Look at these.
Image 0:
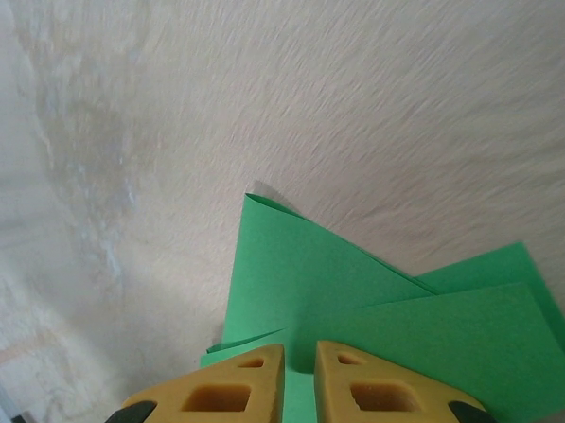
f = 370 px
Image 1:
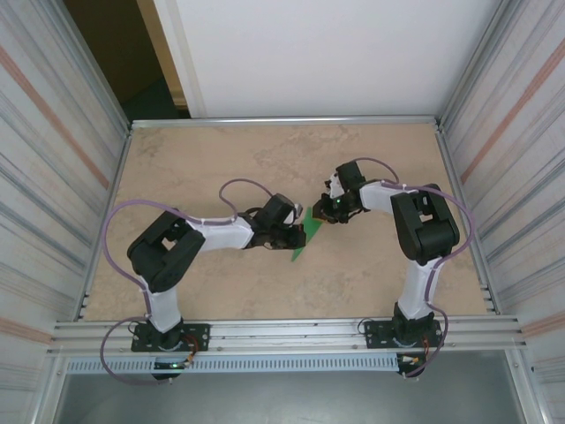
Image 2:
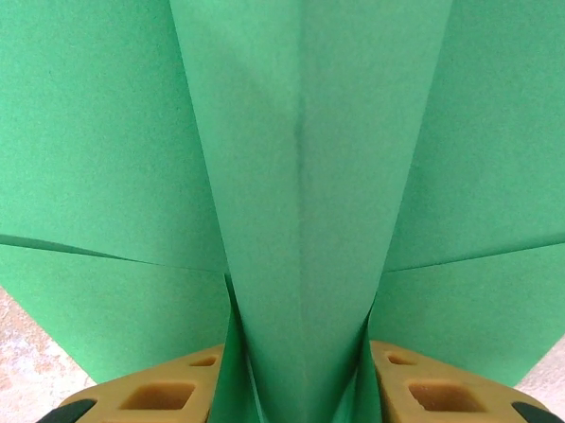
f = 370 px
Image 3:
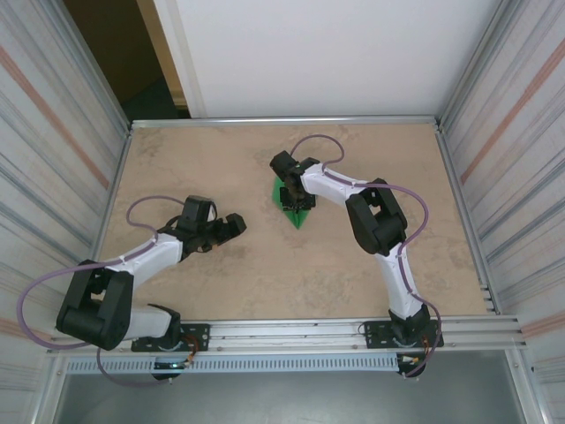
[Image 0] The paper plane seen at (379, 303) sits 1.2 inches from the gripper's fingertips.
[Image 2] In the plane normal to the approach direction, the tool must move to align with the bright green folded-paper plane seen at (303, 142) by 0.0 inches to the left and 2.3 inches up.
